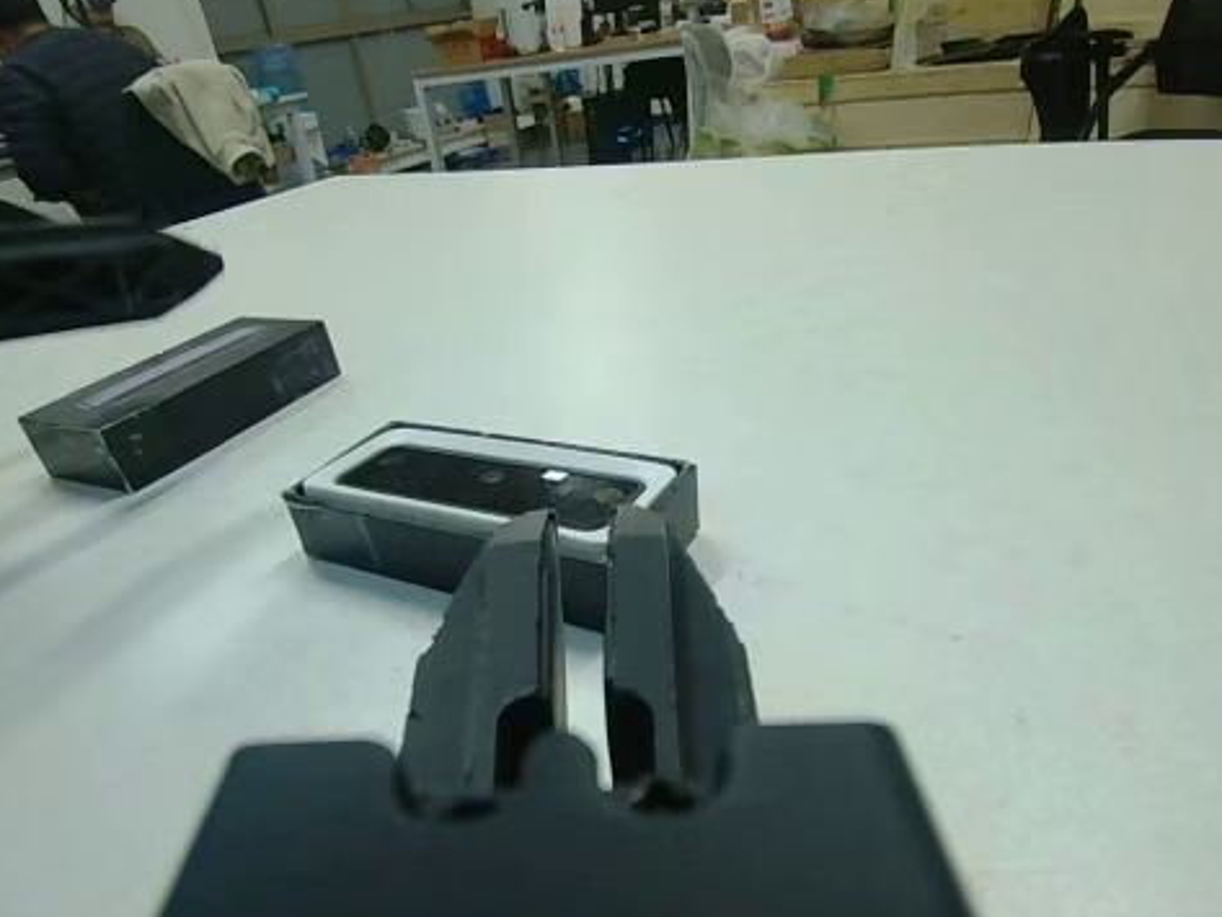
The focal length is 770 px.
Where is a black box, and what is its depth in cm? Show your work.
Location: (151, 417)
Endpoints: (48, 468), (326, 337)
Size in the image = sqrt((326 - 48)^2 + (468 - 337)^2) = 307 px
Actual size: about 12.4 cm
Distance = focal length * actual size / size in the image = 770 * 12.4 / 307 = 31.1 cm
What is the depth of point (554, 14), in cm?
348.4
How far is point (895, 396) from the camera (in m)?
0.265
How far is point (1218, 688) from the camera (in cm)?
14.6
